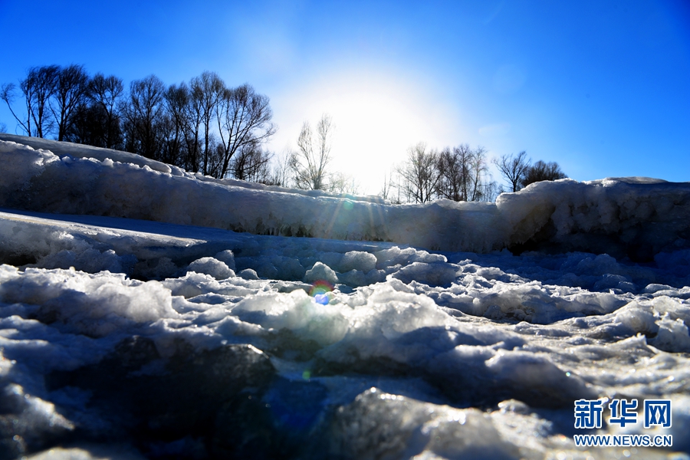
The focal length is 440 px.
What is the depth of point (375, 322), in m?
0.898
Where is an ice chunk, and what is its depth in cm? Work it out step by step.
Position in the image: (211, 267)
Edge pixels: (189, 264), (234, 273)
Span in pixels = sqrt((234 - 189)^2 + (273 - 264)^2) = 46 px
True span ≈ 16.0 cm
Distance from the camera = focal length * true span / span in pixels = 440 * 16.0 / 46 = 153.0 cm
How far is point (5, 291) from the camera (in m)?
0.991
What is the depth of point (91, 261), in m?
1.464
